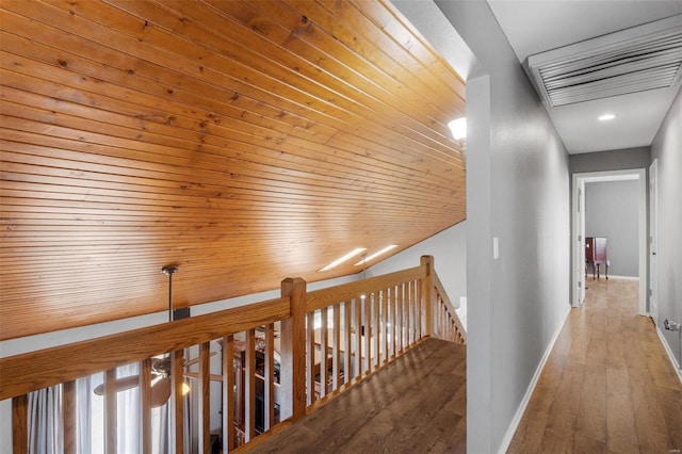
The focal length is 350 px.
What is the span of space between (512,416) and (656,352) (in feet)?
7.17

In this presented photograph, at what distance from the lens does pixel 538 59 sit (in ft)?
7.04

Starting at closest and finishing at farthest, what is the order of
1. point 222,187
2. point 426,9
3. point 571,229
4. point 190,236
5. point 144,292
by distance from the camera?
point 426,9
point 222,187
point 190,236
point 144,292
point 571,229

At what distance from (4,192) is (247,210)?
151cm

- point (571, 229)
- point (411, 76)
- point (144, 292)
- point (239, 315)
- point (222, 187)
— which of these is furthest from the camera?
point (571, 229)

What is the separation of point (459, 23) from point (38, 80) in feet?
5.40

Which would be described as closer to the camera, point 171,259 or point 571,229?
point 171,259

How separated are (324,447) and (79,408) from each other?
3.94 meters

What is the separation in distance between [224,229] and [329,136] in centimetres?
141

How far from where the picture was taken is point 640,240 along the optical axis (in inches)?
178

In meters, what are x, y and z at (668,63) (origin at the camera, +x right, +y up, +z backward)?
(2.04, 1.02, -2.15)

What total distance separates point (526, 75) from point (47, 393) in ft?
18.8

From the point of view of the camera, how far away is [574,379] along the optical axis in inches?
101

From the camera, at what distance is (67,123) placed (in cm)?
154

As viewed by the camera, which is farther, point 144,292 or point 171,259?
point 144,292

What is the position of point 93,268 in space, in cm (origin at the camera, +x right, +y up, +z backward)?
(-209, -35, -292)

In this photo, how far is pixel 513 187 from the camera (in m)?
1.95

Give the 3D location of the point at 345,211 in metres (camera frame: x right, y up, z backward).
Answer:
(0.05, 0.17, -3.86)

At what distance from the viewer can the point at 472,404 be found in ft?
5.28

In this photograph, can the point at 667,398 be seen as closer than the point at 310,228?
Yes

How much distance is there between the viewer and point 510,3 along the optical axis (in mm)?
1688

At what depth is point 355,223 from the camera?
173 inches

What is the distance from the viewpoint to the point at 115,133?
1.70 m
